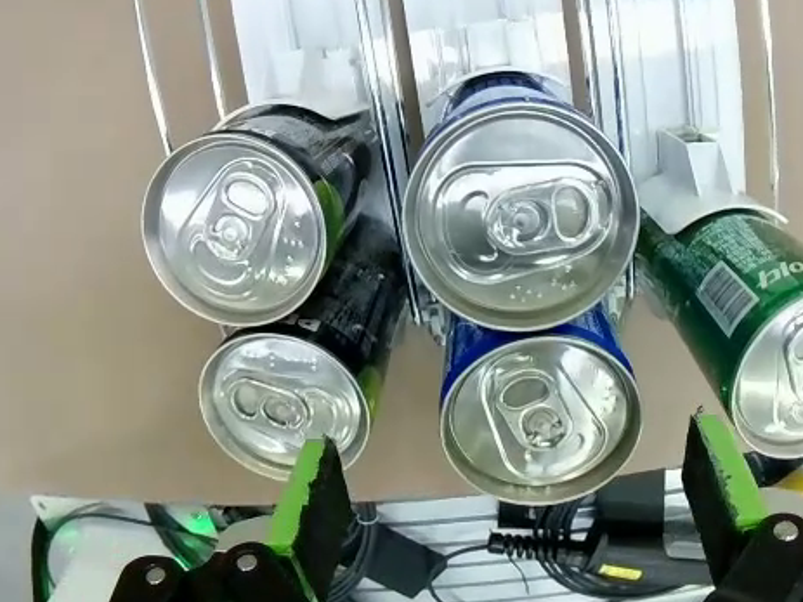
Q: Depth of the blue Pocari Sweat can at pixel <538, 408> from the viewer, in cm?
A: Roughly 15.1 centimetres.
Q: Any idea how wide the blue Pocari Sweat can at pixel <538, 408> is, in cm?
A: 4.9 centimetres
